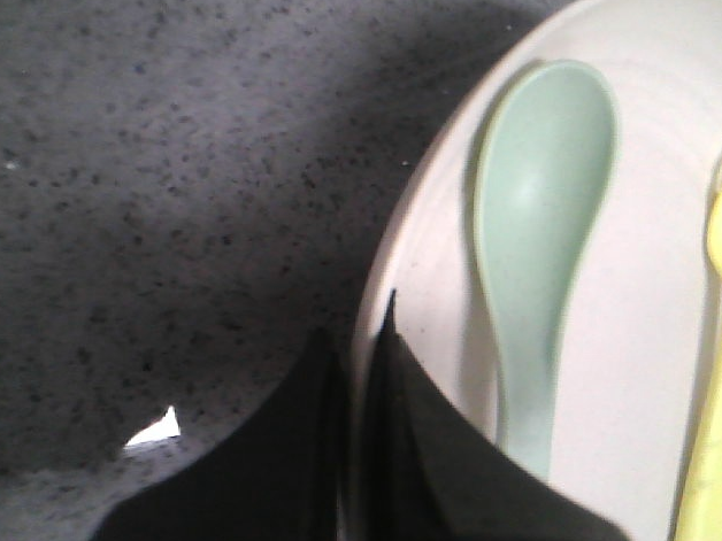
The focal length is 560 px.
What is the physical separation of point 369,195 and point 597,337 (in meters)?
0.089

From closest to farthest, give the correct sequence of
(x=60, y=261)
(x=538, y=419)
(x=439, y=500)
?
1. (x=439, y=500)
2. (x=60, y=261)
3. (x=538, y=419)

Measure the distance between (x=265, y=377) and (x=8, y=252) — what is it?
0.252 feet

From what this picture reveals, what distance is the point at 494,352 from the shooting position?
16.7cm

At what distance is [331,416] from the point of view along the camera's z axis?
102 millimetres

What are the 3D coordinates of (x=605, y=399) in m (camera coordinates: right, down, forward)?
(0.082, 0.043, 0.192)

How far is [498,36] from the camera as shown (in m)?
0.229

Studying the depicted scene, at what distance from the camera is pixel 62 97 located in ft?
0.479

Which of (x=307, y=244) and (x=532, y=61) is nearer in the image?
(x=532, y=61)

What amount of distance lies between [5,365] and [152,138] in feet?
0.226

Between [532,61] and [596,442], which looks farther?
[596,442]

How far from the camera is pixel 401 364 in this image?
102mm

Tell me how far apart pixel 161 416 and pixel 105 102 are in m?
0.087

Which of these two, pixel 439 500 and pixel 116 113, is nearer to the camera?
pixel 439 500

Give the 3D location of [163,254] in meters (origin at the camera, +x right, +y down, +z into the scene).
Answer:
(-0.055, -0.005, 0.159)

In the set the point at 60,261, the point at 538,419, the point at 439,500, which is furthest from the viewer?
the point at 538,419

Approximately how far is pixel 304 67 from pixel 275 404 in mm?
128

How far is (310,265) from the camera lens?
0.183m

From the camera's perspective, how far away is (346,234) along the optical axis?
191 mm

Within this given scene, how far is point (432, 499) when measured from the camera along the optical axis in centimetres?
6.5

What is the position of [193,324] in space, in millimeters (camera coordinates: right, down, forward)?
(-48, 15, 164)

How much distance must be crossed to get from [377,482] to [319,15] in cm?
14.9

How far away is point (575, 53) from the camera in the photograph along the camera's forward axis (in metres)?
0.158
